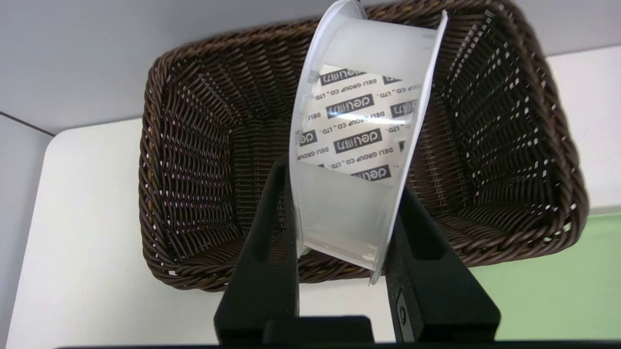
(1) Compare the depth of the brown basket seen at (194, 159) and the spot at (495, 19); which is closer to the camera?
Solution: The spot at (495, 19).
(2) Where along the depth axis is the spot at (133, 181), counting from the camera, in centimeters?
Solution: 36.5 centimeters.
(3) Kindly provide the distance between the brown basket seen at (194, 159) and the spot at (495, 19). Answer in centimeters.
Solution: 27.1 centimeters.
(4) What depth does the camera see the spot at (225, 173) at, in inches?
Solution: 12.6 inches.
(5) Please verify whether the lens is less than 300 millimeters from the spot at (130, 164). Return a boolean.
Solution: False
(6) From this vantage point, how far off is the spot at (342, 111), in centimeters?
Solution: 13.1 centimeters.
